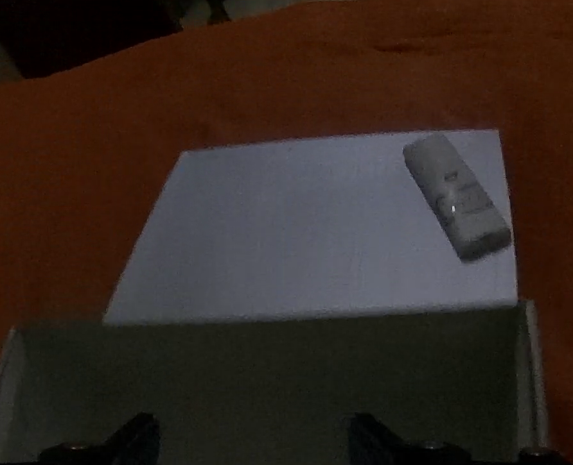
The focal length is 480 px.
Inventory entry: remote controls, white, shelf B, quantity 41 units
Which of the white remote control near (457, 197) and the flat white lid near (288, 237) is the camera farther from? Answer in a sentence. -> The more distant is the flat white lid.
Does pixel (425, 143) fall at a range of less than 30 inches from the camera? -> Yes
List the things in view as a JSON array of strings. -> ["remote control", "flat white panel", "grey box-like shape", "orange-brown cloth", "dark gripper parts"]
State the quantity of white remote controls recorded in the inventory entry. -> The recorded quantity is 41 units.
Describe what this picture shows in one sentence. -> A dim view shows a pale remote control lying on a flat white panel, with an open grey box-like shape in front and orange-brown cloth around them.
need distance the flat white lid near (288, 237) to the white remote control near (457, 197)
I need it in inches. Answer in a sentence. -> It's about 6.2 inches.
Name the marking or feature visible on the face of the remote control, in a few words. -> Small buttons with curved outlines
